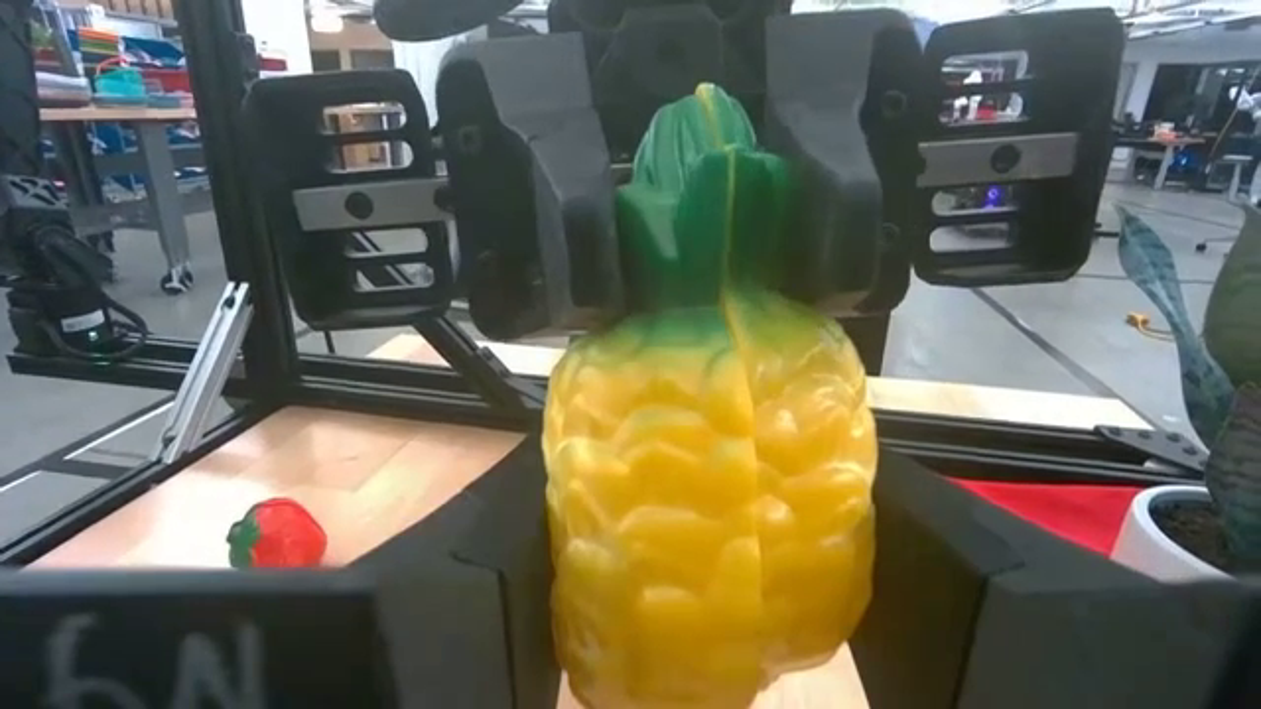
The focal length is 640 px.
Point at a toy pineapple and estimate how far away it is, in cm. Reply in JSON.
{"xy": [712, 430], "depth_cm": 7.0}
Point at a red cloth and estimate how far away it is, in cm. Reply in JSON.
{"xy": [1074, 511], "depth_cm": 41.4}
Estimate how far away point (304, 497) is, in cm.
43.3
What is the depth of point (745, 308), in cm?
7.9
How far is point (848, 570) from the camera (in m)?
0.073
